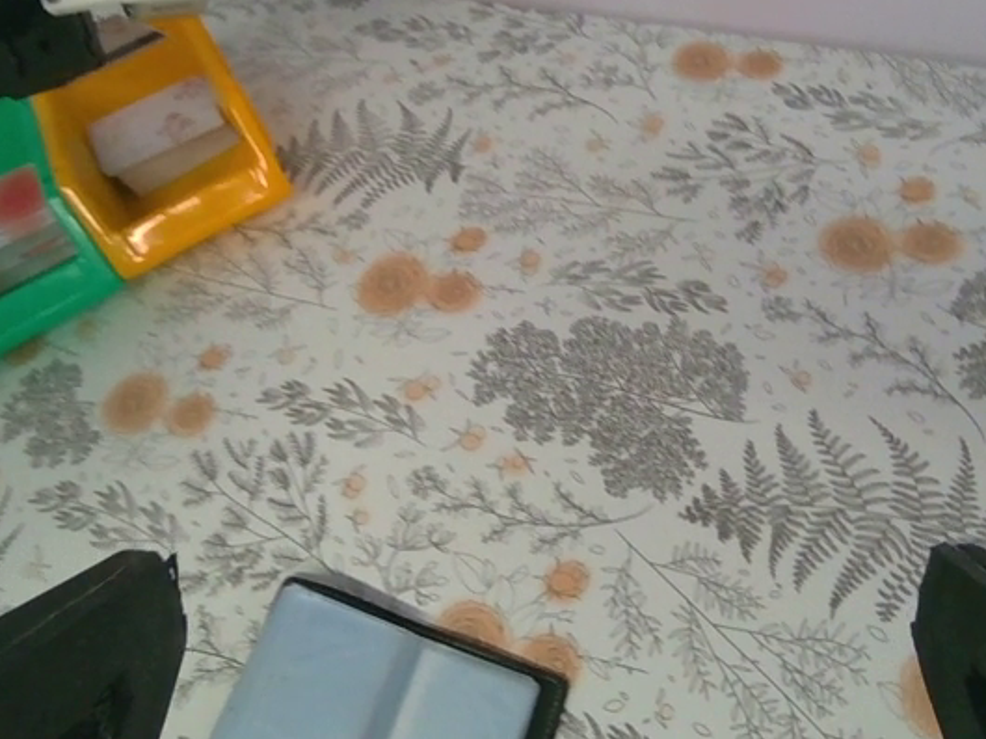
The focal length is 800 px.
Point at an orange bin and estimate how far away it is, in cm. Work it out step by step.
Position in the image: (144, 228)
Edge pixels: (64, 198), (245, 95)
Apparent size = √((245 - 64)² + (198 - 95)²) = 208 px
Real size ≈ 12.5 cm
Depth = focal length × real size / apparent size = 800 × 12.5 / 208 = 48.1 cm
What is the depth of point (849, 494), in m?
0.39
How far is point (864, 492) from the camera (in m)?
0.39
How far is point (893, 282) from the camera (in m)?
0.45
